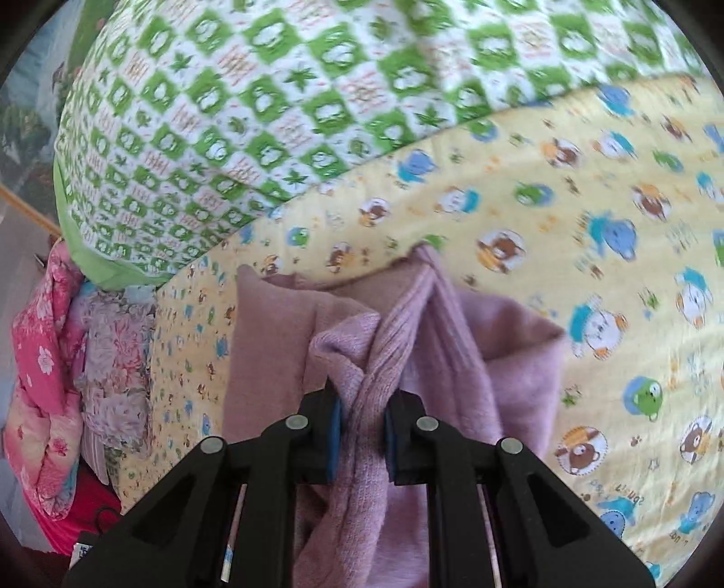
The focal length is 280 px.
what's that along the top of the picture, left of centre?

It's bedding with a green and white checked pattern.

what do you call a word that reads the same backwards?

A palindrome

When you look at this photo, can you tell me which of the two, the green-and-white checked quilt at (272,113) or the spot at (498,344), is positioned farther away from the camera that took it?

green-and-white checked quilt

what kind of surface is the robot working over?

It looks like a bed with a cartoon animal print sheet on it.

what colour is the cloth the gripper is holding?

It's a dusty pink, leaning towards mauve.

